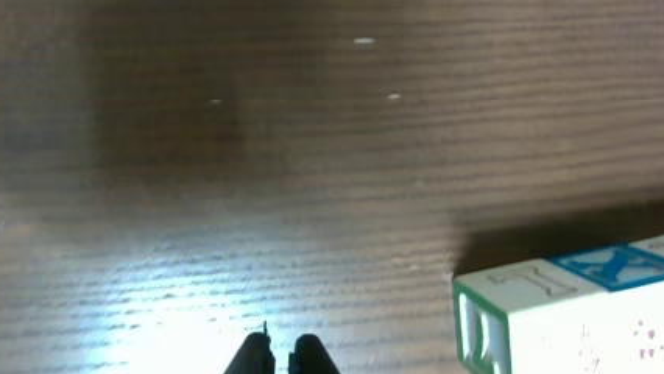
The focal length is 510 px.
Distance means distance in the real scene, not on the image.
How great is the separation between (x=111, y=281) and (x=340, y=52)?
89 millimetres

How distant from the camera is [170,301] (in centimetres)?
13.8

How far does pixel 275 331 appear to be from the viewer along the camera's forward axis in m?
0.148

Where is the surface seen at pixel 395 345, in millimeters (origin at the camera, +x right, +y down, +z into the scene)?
(19, 49, 160)

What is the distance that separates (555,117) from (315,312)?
0.311ft

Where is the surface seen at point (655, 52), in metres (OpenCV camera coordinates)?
(0.101, -0.043, 0.169)

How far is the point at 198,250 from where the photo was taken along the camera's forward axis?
13.8 cm

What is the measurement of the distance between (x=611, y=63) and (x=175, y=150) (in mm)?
135

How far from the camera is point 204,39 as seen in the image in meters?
0.130

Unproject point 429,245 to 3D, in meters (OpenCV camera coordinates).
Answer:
(0.029, 0.018, 0.157)

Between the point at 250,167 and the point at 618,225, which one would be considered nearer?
the point at 250,167

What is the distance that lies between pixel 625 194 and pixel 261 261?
0.121 m

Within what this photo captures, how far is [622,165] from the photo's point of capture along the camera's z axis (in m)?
0.172

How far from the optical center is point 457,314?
0.530ft

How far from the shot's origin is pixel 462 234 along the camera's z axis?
16.0 cm

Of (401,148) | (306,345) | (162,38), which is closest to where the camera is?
(306,345)

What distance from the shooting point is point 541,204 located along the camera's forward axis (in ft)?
0.545

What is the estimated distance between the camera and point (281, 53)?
13.6 centimetres

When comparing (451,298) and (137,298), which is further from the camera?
(451,298)

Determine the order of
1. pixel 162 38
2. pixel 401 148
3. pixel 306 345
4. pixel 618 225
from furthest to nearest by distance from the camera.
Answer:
pixel 618 225 → pixel 401 148 → pixel 162 38 → pixel 306 345

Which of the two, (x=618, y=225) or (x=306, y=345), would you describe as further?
(x=618, y=225)

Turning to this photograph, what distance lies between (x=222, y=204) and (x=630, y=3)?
139 mm

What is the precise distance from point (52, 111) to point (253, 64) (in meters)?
0.053
